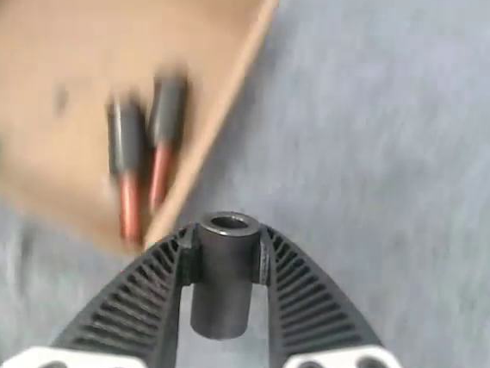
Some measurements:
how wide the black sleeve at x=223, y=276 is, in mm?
About 17 millimeters, judging by the image.
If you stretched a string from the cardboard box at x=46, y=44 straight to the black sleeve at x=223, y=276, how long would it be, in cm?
Close to 20.1 centimeters.
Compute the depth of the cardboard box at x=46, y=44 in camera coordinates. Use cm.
I'd estimate 23.6 centimeters.
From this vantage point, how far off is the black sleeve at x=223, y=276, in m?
Depth: 0.112 meters.
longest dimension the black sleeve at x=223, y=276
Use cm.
3.8 centimeters end to end.
